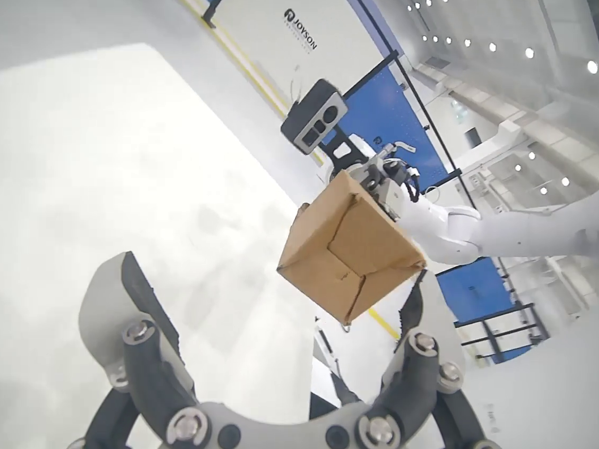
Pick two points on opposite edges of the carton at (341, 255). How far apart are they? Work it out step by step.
Real span ≈ 8.6 cm
Opposite edges: (302, 291), (387, 215)
Span in pixels = √((387 - 302)² + (291 - 215)²) = 114 px
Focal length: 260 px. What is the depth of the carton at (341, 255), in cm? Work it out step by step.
Depth = focal length × real span / span in pixels = 260 × 8.6 / 114 = 19.6 cm
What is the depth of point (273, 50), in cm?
244.0
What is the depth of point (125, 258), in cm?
9.2
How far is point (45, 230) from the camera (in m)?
0.235
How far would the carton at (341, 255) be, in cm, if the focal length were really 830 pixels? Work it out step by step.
Depth = focal length × real span / span in pixels = 830 × 8.6 / 114 = 62.6 cm
